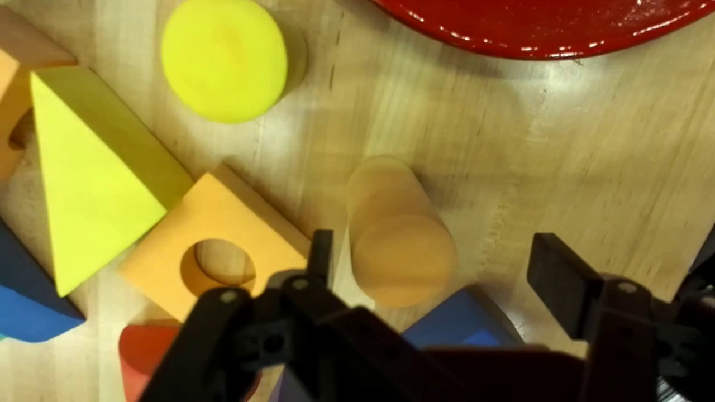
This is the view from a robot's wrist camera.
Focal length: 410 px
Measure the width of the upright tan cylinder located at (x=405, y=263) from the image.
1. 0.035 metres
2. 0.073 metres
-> 1. 0.035 metres
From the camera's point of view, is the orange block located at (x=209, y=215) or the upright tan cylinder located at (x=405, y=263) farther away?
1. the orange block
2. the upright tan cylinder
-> 1. the orange block
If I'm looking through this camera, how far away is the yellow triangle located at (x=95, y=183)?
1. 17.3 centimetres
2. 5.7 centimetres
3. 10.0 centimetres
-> 1. 17.3 centimetres
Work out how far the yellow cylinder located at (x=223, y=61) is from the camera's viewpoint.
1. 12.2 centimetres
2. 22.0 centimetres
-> 1. 12.2 centimetres
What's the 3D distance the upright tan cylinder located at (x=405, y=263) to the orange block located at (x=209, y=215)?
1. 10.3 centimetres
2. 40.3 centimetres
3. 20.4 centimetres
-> 1. 10.3 centimetres
